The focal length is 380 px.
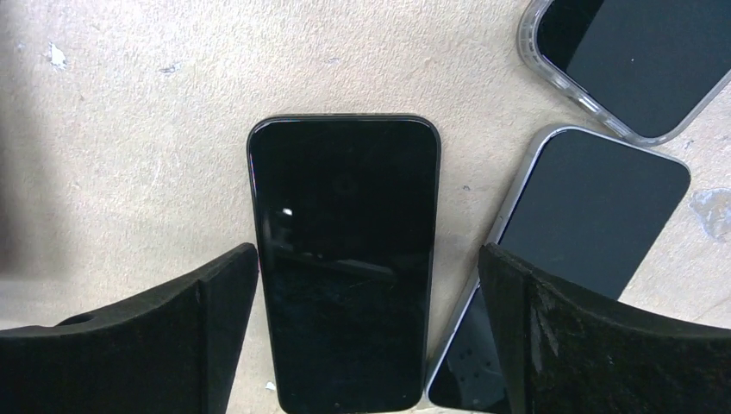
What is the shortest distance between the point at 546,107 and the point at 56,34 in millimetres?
172

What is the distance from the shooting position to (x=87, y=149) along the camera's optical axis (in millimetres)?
137

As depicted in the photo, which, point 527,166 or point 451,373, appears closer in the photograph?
point 527,166

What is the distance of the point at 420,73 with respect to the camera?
0.134 meters

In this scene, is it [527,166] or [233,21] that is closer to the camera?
[233,21]

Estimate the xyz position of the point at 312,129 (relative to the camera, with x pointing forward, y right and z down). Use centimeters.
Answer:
(13.3, -2.1, -3.0)

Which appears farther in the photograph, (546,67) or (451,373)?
(451,373)

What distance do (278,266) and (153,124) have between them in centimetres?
7.0

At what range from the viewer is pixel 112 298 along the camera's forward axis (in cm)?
16.4

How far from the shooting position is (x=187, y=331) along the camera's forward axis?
92mm

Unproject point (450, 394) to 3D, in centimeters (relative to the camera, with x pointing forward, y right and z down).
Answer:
(18.7, 3.9, 9.1)

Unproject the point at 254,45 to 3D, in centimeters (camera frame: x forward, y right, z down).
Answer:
(12.7, -4.0, -5.7)

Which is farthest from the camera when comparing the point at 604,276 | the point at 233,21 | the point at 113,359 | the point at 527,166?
the point at 604,276

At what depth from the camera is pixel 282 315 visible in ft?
0.537

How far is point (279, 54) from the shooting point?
0.421 ft

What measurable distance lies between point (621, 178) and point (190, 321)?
159 millimetres

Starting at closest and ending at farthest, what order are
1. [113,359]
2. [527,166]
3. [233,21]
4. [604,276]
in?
[113,359], [233,21], [527,166], [604,276]

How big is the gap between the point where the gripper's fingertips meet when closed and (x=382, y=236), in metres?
0.008

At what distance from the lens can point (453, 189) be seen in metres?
0.153

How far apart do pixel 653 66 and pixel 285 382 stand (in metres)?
0.198

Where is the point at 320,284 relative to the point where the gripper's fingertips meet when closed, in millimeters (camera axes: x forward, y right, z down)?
(8, -20, 15)

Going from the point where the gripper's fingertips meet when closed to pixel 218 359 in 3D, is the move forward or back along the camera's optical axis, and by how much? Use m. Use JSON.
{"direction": "back", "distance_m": 0.040}

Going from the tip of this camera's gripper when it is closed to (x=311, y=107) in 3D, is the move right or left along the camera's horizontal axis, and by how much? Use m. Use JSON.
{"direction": "left", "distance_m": 0.021}

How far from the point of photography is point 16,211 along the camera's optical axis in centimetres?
14.4

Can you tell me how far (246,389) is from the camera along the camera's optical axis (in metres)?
0.191

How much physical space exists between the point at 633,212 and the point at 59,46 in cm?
22.1

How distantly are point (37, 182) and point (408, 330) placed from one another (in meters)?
0.161
